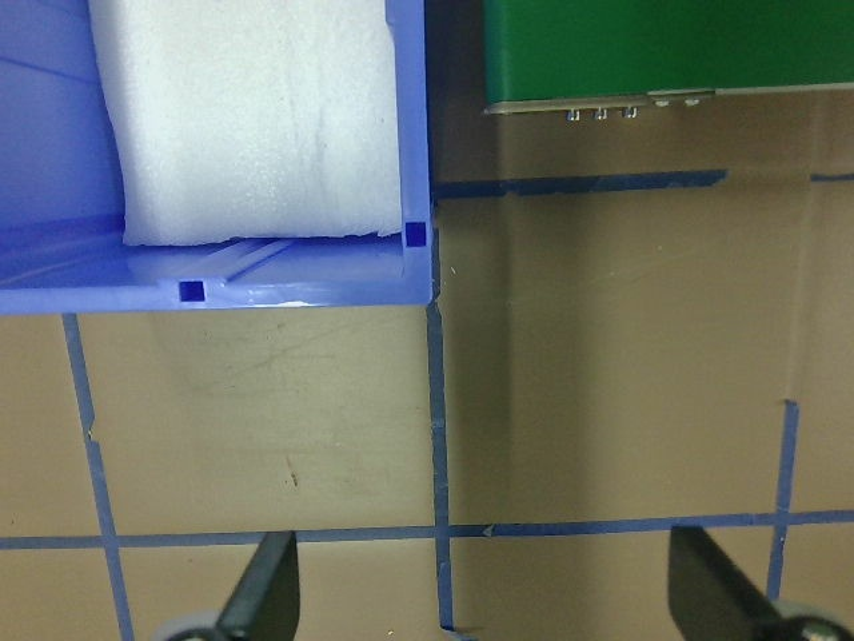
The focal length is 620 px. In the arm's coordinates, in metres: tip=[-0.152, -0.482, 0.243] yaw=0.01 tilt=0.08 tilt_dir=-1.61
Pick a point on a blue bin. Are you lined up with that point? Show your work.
Blue bin: at (67, 261)
Spot straight below the gripper: (453, 335)
Error right in the picture ≈ -0.197 m
Error up in the picture ≈ 0.061 m
Picture right, in the arm's axes = (cos(yaw), sin(yaw)) = (cos(0.01), sin(0.01)) = (1.000, 0.010)
Picture up, in the arm's axes = (-sin(yaw), cos(yaw)) = (-0.010, 1.000)
Move = error right × picture right + error up × picture up = -0.197 × (1.000, 0.010) + 0.061 × (-0.010, 1.000) = (-0.198, 0.059) m
Target = tip + move = (-0.152, -0.482) + (-0.198, 0.059) = (-0.350, -0.423) m
Length of the move = √((-0.198)² + 0.059²) = 0.207 m
Lined up (within 0.02 m)? 0.207 ≥ 0.02, so no
